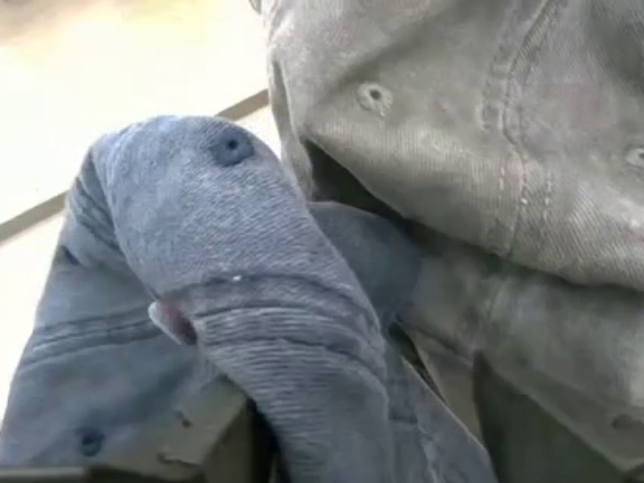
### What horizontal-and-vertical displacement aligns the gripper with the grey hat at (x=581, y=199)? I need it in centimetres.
right: 4.4 centimetres, up: 3.4 centimetres

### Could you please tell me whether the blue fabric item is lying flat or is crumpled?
Crumpled and folded

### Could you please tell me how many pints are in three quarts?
Six pints

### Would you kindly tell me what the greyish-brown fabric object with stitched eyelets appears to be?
A cap

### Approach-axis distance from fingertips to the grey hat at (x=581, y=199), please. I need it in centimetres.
1.3 centimetres

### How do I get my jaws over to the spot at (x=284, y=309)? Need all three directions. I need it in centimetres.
left: 1.9 centimetres, up: 2.1 centimetres, back: 1.7 centimetres

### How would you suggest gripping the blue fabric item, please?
Gently pinch a fold of fabric

